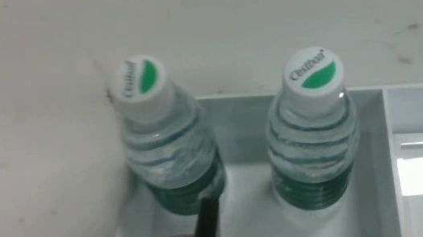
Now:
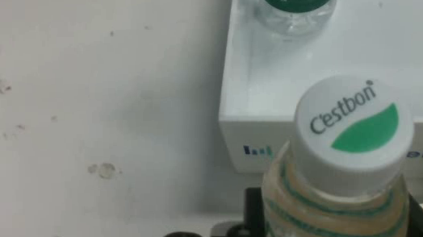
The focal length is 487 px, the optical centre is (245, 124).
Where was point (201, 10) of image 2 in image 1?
[112, 192]
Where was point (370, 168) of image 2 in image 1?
moved
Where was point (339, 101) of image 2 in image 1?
moved
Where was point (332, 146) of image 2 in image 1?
moved
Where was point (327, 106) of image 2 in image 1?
moved
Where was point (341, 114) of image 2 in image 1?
moved
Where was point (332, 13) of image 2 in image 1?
[234, 197]
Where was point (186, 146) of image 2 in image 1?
out of view
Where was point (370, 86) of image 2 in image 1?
moved
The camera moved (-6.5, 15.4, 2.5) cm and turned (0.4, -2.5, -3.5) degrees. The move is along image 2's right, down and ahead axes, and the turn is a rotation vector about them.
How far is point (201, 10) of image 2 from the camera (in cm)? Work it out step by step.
Same point in image 1: (112, 192)
Lens distortion: small
Without the rotation = (112, 192) rotated by (-0.4, 2.5, 3.5) degrees = (131, 187)
Shift in y = 187 − 10 = 177 px
Pixels from centre = 187 − 124 = 63 px
Depth = (focal length × move down − pixels from centre × move ahead) ÷ shift = (487 × 15.4 − 63 × 2.5) ÷ 177 = (7499.8 − 157.5) ÷ 177 = 7342.3 ÷ 177 = 41.5 cm
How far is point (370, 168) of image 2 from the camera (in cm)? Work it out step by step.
Same point in image 1: it moved, so can't triangulate
Estimated depth ≈ 12.1 cm
